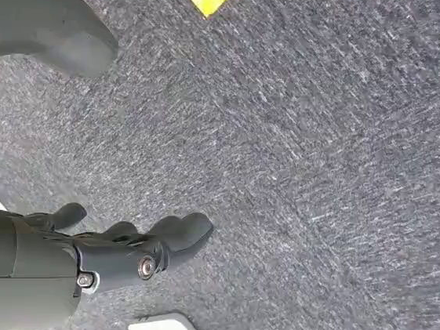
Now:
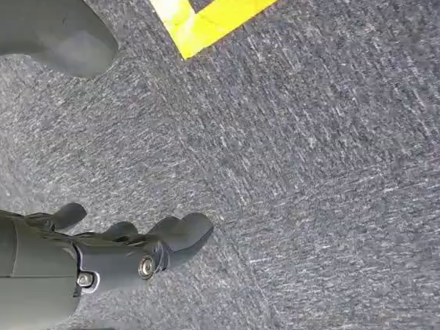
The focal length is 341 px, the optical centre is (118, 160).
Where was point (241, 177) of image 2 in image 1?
[289, 130]
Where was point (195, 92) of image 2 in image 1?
[223, 49]
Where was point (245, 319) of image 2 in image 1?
[316, 281]
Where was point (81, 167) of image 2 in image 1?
[118, 152]
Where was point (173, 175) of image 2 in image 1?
[214, 142]
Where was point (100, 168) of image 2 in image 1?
[137, 149]
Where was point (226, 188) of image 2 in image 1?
[273, 145]
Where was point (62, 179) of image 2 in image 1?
[101, 168]
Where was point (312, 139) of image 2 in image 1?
[364, 73]
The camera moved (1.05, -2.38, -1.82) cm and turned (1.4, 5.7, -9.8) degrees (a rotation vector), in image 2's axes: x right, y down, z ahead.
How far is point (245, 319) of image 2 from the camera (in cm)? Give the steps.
In image 1: (316, 281)
Lens distortion: small
With the camera's turn undone = (316, 281) rotated by (-1.4, -5.7, 9.8) degrees = (252, 312)
Parallax in x = 252 − 245 = 7 px, too small to triangulate
Depth ≈ 75.5 cm
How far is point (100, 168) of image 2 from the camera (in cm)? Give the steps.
In image 1: (137, 149)
Lens distortion: small
With the camera's turn undone = (137, 149) rotated by (-1.4, -5.7, 9.8) degrees = (104, 158)
Parallax in y = 158 − 168 = -10 px
Pixels from centre = 158 − 160 = -2 px
Depth = (focal length × move down − pixels from centre × move ahead) ÷ parallax = (341 × (-2.38) − (-2) × (-1.82)) ÷ (-10) = (-811.58 − 3.64) ÷ (-10) = -815.22 ÷ (-10) = 81.5 cm
